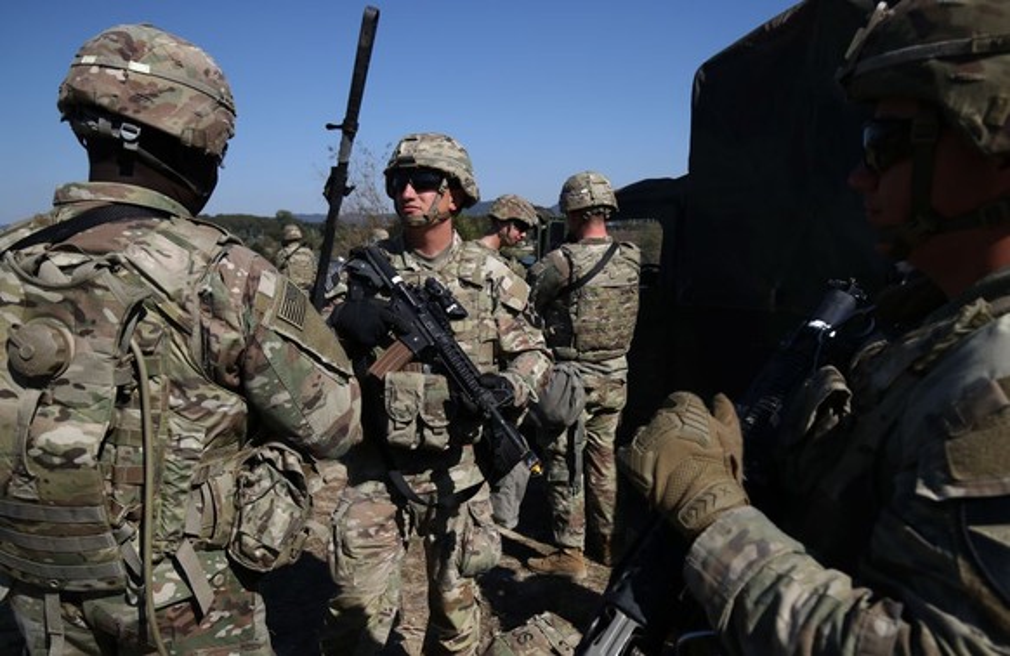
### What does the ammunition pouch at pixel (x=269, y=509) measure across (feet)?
0.5 ft, roughly.

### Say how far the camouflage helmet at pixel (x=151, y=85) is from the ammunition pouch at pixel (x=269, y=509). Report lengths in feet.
Best guess: 2.5 ft.

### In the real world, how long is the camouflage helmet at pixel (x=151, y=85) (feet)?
Probably 1.0 ft.

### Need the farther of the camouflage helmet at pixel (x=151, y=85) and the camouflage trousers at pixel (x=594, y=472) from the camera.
the camouflage trousers

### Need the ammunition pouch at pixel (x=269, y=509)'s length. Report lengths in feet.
It's 0.8 ft long.

